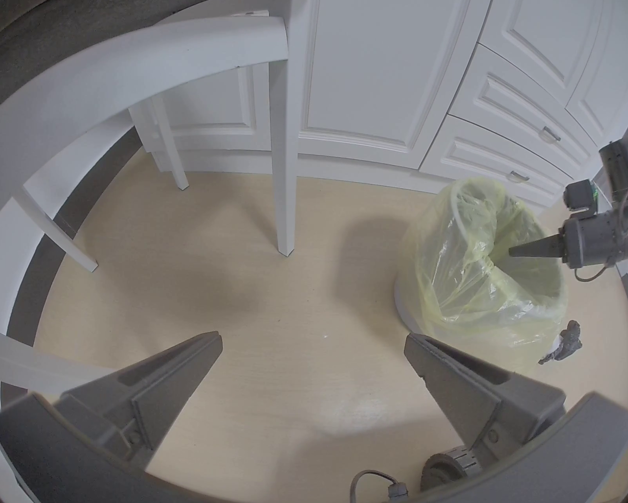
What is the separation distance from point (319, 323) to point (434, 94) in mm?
539

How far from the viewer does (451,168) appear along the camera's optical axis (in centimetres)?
50.1

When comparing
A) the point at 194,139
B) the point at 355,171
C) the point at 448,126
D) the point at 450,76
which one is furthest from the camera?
the point at 355,171

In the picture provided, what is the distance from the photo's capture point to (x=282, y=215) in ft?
1.054

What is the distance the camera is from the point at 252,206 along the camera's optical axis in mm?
489

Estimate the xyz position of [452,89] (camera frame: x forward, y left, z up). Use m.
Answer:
(0.310, -0.308, 0.352)

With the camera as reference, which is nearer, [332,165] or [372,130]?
[372,130]

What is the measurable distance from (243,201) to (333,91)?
337 millimetres

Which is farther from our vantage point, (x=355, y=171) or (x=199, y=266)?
(x=355, y=171)

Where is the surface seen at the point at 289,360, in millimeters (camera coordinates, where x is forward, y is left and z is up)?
(325, 42, -186)

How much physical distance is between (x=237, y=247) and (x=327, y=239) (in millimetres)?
201

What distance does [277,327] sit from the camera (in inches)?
13.82

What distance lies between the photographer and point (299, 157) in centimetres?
51.1

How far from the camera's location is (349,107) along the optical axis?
38.2 centimetres

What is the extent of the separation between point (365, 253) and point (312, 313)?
7.08 inches

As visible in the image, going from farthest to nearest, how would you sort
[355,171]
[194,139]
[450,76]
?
[355,171] → [194,139] → [450,76]

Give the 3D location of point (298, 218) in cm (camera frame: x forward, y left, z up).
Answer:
(48.6, 3.8, 8.0)

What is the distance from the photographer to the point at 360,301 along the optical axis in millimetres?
392

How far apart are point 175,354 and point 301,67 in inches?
9.37

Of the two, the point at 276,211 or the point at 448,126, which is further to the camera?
the point at 448,126

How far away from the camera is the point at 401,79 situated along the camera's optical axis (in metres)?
0.315

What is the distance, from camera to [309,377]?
0.313 m

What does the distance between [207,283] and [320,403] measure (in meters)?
0.301
